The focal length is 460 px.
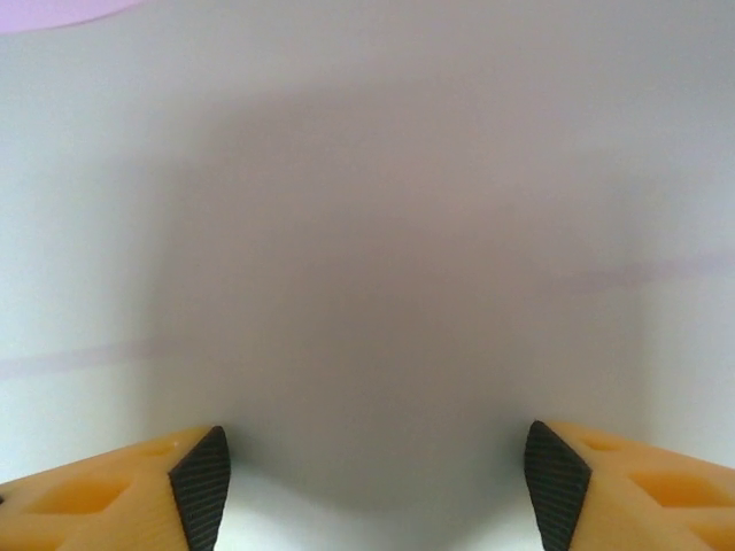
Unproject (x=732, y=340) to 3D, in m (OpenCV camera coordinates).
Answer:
(0.074, 0.012, 0.091)

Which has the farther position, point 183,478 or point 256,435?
point 256,435

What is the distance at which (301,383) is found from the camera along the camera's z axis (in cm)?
9.5

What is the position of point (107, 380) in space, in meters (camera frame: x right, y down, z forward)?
(-0.055, 0.021, 0.095)

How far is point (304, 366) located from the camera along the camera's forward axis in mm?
94

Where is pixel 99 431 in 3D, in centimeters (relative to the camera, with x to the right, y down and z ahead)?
(-5.8, 3.2, 9.7)

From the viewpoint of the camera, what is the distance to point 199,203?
0.090 meters

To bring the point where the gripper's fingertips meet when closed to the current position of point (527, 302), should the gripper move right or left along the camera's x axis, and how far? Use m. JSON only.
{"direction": "right", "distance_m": 0.030}

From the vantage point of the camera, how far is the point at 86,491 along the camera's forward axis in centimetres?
7.1

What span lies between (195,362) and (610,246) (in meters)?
0.087

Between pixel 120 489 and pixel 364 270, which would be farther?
pixel 364 270

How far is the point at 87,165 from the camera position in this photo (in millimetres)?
89

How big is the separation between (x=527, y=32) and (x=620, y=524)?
0.083m

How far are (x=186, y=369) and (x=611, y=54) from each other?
0.104 metres

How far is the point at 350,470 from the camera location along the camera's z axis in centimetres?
9.7

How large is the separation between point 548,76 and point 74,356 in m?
0.111

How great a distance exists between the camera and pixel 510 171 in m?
0.088

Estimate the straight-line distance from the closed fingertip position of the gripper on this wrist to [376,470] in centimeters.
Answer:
0.7

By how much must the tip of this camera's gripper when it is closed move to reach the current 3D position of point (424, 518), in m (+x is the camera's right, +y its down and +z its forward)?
(0.010, 0.017, 0.005)

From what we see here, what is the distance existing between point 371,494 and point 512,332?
0.046m

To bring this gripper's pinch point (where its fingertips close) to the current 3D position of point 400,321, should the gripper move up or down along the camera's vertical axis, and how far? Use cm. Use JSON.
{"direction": "up", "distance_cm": 2.6}

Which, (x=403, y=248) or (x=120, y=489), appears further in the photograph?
(x=403, y=248)

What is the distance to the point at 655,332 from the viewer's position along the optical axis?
3.60 inches

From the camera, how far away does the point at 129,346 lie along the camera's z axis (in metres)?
0.094

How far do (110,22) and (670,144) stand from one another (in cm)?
11.0
